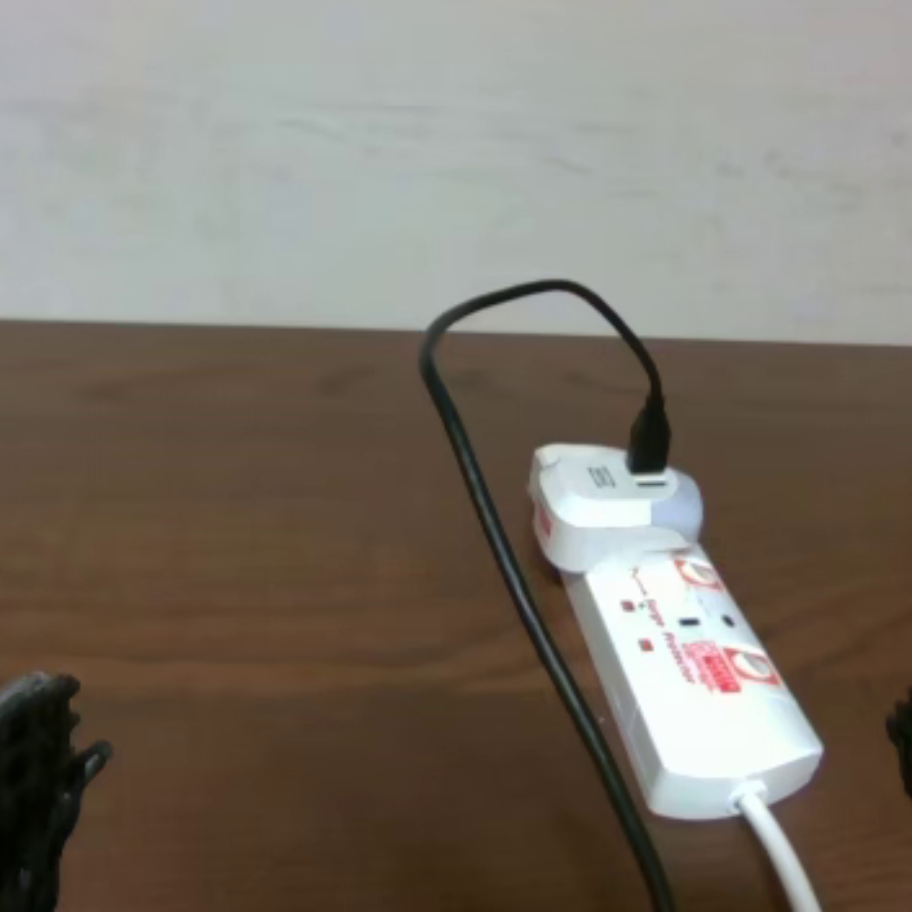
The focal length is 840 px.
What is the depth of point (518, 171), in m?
0.585
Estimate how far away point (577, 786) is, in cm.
28.9
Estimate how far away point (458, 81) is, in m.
0.550
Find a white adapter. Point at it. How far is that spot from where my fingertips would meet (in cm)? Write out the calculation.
Where the fingertips would meet: at (468, 751), depth: about 9.5 cm
White adapter: at (722, 742), depth: about 28.0 cm
Ahead = object depth - fingertip depth = 28.0 - 9.5 = 18.5 cm
Right of the fingertips: about 8.5 cm
Down from the fingertips: about 6.6 cm
Straight-line distance = sqrt(ahead^2 + right^2 + down^2) = sqrt(18.5^2 + 8.5^2 + 6.6^2) = 21.4 cm
